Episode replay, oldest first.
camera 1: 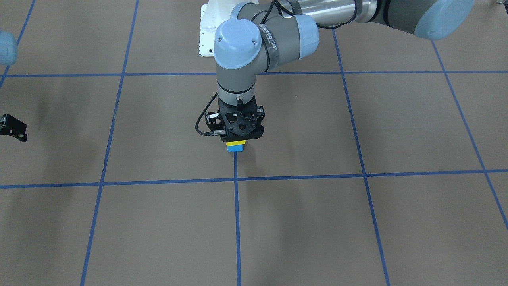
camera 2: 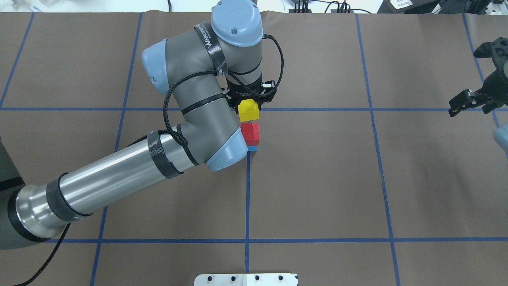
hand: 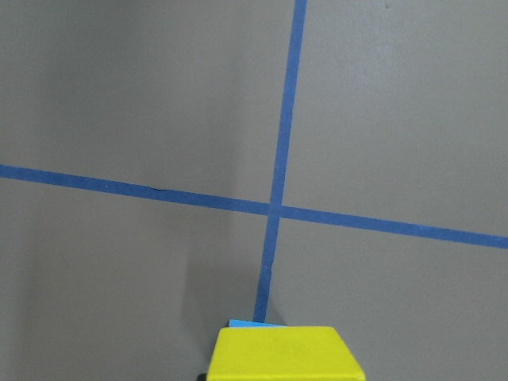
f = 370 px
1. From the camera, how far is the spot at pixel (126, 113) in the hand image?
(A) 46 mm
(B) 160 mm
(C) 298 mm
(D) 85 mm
C
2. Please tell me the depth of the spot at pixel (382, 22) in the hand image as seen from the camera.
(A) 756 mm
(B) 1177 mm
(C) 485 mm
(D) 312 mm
D
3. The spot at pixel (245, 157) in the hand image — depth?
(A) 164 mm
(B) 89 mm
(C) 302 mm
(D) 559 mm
C
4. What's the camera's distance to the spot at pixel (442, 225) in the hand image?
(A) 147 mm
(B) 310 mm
B
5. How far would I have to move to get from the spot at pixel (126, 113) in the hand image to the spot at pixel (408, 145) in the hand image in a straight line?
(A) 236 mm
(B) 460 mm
A
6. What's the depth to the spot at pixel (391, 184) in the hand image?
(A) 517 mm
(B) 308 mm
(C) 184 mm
B
